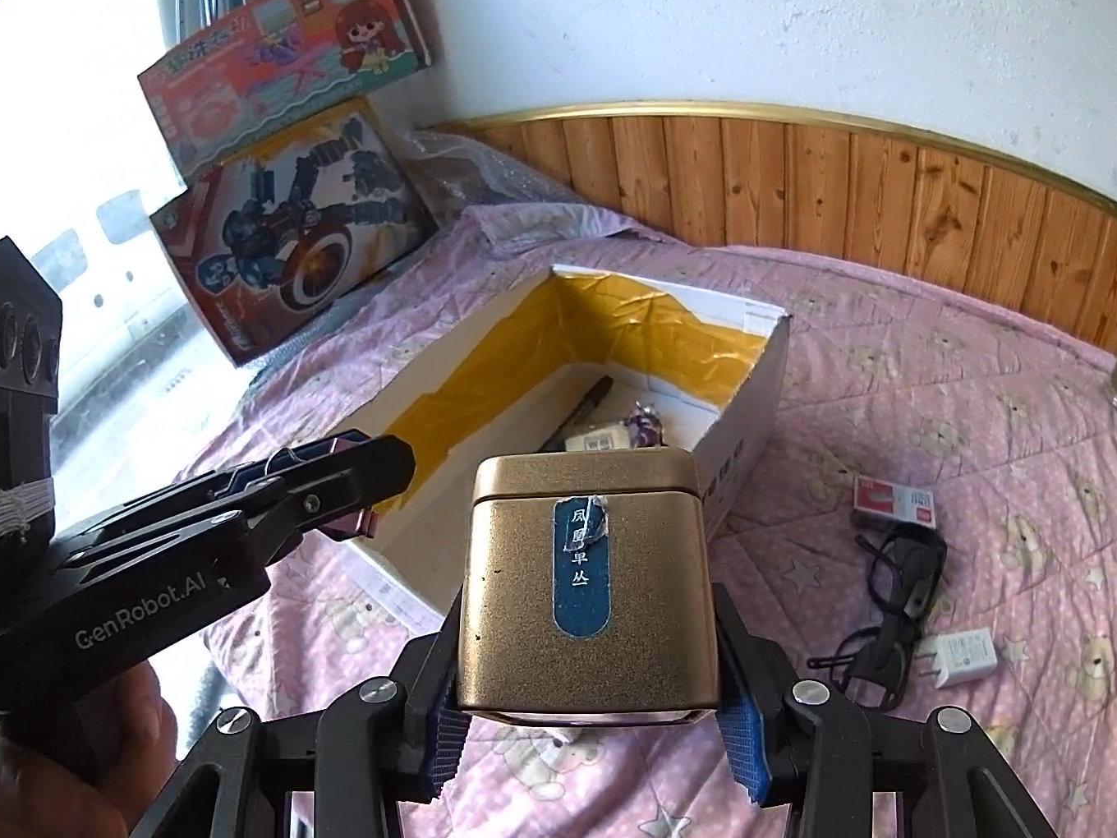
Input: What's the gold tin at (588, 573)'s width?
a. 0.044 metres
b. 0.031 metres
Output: a.
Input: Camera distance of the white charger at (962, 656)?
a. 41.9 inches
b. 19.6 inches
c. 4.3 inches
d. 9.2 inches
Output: d.
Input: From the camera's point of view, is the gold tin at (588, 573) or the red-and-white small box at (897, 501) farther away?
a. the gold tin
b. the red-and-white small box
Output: b.
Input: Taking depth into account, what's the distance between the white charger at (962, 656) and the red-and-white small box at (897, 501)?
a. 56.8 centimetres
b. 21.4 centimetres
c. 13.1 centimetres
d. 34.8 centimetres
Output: c.
